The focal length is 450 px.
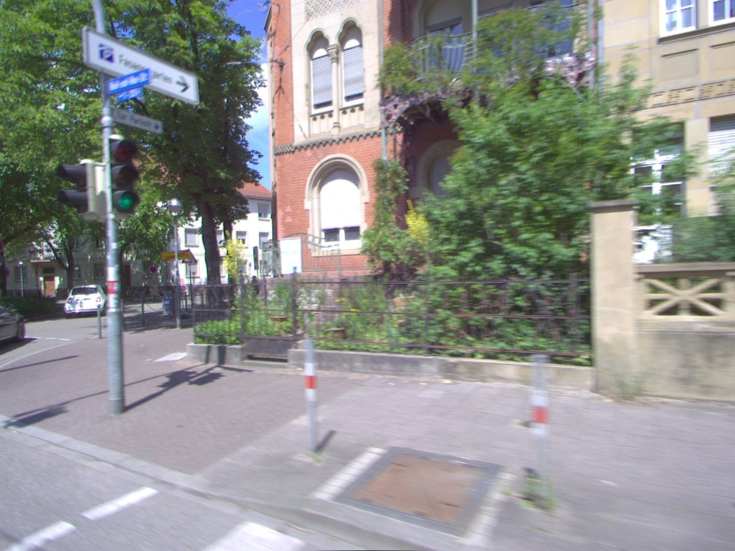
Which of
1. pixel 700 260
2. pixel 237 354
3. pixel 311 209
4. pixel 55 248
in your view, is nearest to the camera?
pixel 700 260

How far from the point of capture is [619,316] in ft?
16.1

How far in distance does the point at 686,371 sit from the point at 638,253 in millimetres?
1263

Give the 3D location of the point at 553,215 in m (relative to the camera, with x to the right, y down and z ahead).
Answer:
(2.27, -0.70, 5.51)

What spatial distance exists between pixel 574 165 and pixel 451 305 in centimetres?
231

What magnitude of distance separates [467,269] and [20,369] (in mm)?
8217

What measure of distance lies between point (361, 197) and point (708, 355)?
967cm

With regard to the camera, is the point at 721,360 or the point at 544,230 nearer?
the point at 721,360

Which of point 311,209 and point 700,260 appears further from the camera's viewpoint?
point 311,209

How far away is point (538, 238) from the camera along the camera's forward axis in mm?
5930

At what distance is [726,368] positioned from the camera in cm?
451

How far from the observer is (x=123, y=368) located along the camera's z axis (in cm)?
525

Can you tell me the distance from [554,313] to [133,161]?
5.25 m

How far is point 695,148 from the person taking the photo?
16.3 ft

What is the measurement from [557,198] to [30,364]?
32.5 feet

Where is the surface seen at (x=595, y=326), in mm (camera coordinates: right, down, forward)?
(2697, 586, 5335)

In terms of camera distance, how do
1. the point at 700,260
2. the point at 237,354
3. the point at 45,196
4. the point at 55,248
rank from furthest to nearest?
the point at 55,248
the point at 45,196
the point at 237,354
the point at 700,260

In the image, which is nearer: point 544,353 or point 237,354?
point 544,353

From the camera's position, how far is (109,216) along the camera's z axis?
17.2 ft

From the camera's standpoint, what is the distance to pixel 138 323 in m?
17.4

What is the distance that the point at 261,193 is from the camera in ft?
167

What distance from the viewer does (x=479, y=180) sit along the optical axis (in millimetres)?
5820

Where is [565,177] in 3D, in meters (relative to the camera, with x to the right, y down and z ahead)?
(2.68, -1.27, 6.13)
